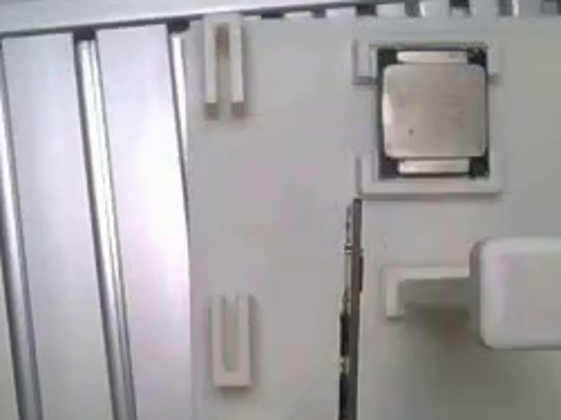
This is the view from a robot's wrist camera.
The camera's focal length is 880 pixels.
How much jaw opening does the square silver processor chip require?
It measures about 4.2 centimetres.

Depth of the square silver processor chip from the viewer?
Roughly 35.1 centimetres.

